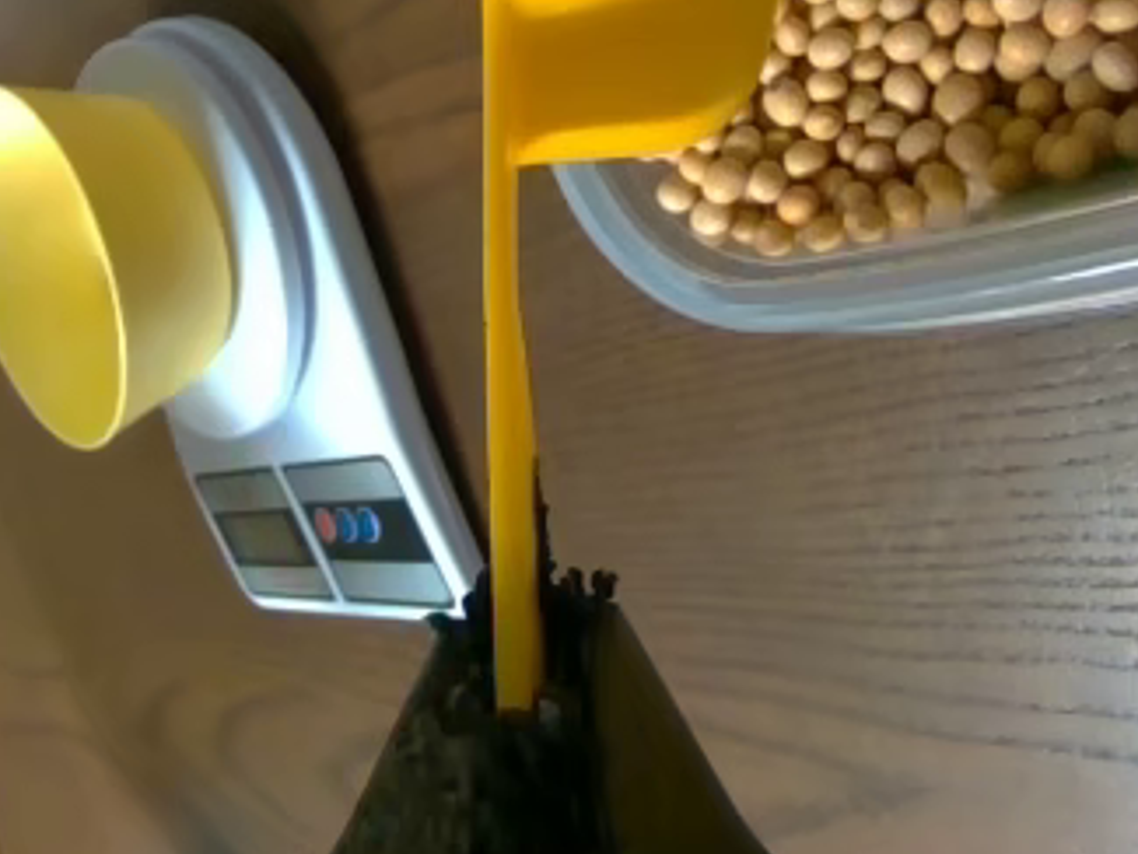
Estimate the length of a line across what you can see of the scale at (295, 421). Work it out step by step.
True size ≈ 21.6 cm
Edge pixels: (153, 22), (368, 614)
Apparent size = sqrt((368 - 153)^2 + (614 - 22)^2) = 630 px
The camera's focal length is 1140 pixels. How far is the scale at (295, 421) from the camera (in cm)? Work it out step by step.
Distance from the camera = focal length * true size / apparent size = 1140 * 21.6 / 630 = 39.1 cm
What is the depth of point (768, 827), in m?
0.31
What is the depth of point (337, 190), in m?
0.35
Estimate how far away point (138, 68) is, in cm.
36.7
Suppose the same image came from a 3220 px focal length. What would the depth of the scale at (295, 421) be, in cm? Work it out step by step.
Distance from the camera = focal length * true size / apparent size = 3220 * 21.6 / 630 = 110.4 cm
